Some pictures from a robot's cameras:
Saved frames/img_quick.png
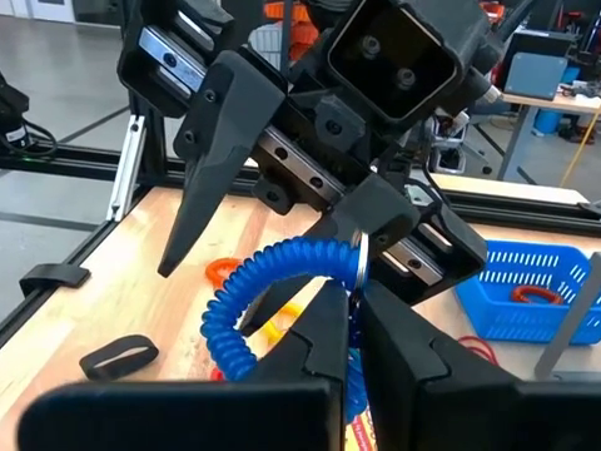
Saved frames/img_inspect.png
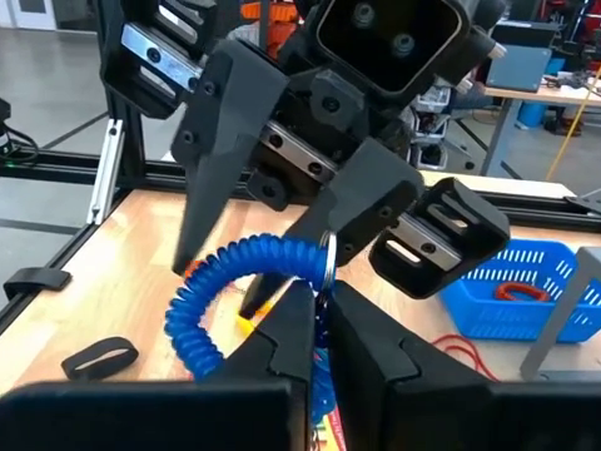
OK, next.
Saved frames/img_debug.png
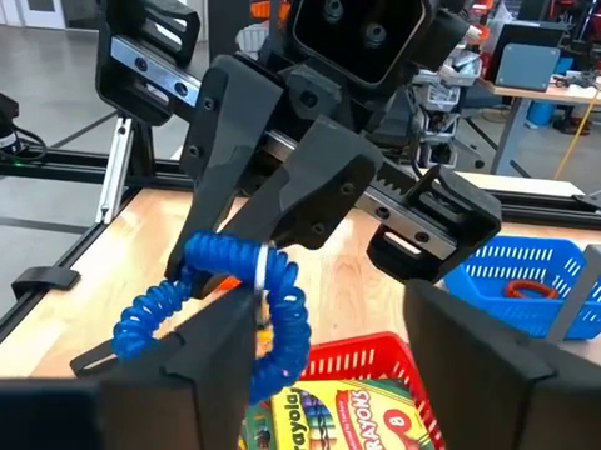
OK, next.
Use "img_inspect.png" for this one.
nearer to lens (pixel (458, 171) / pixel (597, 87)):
Pixel (597, 87)
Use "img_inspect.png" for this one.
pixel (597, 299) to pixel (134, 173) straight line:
0.59 m
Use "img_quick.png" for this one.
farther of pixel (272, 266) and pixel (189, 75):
Pixel (189, 75)
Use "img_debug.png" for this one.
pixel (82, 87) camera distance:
3.79 m
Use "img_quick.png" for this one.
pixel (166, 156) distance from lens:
0.61 m
